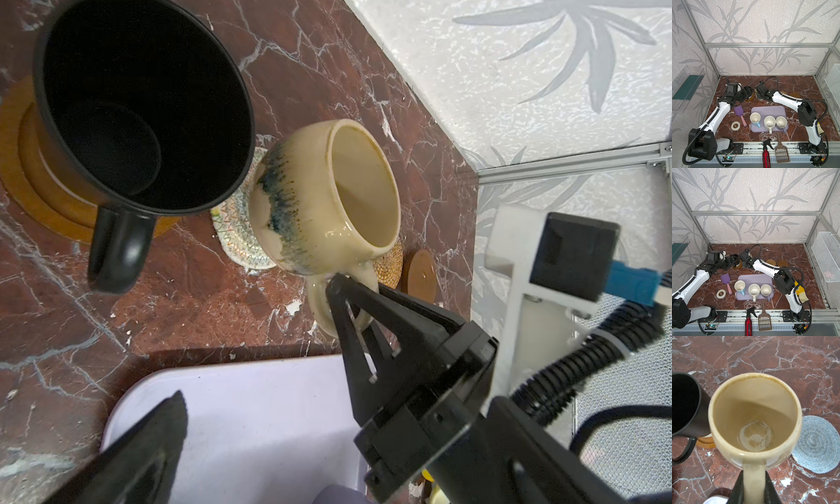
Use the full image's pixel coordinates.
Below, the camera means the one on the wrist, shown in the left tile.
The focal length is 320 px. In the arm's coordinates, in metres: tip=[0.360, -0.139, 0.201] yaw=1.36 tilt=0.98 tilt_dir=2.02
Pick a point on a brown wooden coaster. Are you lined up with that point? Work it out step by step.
Brown wooden coaster: pixel (19, 171)
Where the gripper would land if it went straight down: (121, 330)
Error right in the picture ≈ -0.054 m
Error up in the picture ≈ 0.091 m
Picture right, in the arm's axes = (cos(yaw), sin(yaw)) = (cos(1.36), sin(1.36)) = (0.209, 0.978)
Picture up, in the arm's axes = (-sin(yaw), cos(yaw)) = (-0.978, 0.209)
Move = error right * picture right + error up * picture up = -0.054 * (0.209, 0.978) + 0.091 * (-0.978, 0.209) = (-0.100, -0.034) m
New position = tip + move = (0.360, -0.139) + (-0.100, -0.034) = (0.260, -0.173) m
Length of the move = sqrt((-0.100)^2 + (-0.034)^2) = 0.106 m
Lined up (within 0.02 m)? 0.106 >= 0.02, so no
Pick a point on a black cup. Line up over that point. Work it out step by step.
Black cup: pixel (140, 97)
Where the gripper would land if it went straight down: (121, 330)
Error right in the picture ≈ -0.005 m, after correcting for the viewing angle (in raw pixels, the point is right of the landing spot)
Error up in the picture ≈ 0.139 m
Picture right, in the arm's axes = (cos(yaw), sin(yaw)) = (cos(1.36), sin(1.36)) = (0.209, 0.978)
Picture up, in the arm's axes = (-sin(yaw), cos(yaw)) = (-0.978, 0.209)
Move = error right * picture right + error up * picture up = -0.005 * (0.209, 0.978) + 0.139 * (-0.978, 0.209) = (-0.137, 0.024) m
New position = tip + move = (0.360, -0.139) + (-0.137, 0.024) = (0.223, -0.115) m
Length of the move = sqrt((-0.137)^2 + 0.024^2) = 0.139 m
Lined up already (within 0.02 m)? 0.139 >= 0.02, so no
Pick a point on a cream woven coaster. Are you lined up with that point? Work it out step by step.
Cream woven coaster: pixel (237, 238)
Where the gripper would land if it went straight down: (121, 330)
Error right in the picture ≈ 0.084 m
Error up in the picture ≈ 0.062 m
Picture right, in the arm's axes = (cos(yaw), sin(yaw)) = (cos(1.36), sin(1.36)) = (0.209, 0.978)
Picture up, in the arm's axes = (-sin(yaw), cos(yaw)) = (-0.978, 0.209)
Move = error right * picture right + error up * picture up = 0.084 * (0.209, 0.978) + 0.062 * (-0.978, 0.209) = (-0.043, 0.095) m
New position = tip + move = (0.360, -0.139) + (-0.043, 0.095) = (0.317, -0.044) m
Length of the move = sqrt((-0.043)^2 + 0.095^2) = 0.104 m
Lined up (within 0.02 m)? 0.104 >= 0.02, so no
